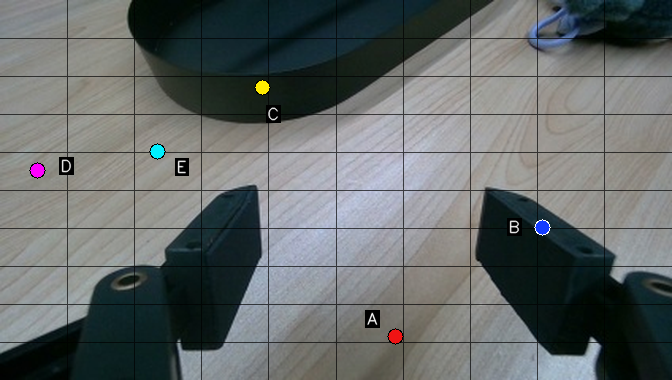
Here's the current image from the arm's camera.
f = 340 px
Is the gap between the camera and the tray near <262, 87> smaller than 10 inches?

Yes.

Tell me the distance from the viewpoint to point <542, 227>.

About 2.9 inches.

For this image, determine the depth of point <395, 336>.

About 4.7 inches.

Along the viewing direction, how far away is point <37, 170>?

About 6.6 inches.

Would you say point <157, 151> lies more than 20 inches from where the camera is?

No.

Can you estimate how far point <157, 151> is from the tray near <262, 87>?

About 2.5 inches.

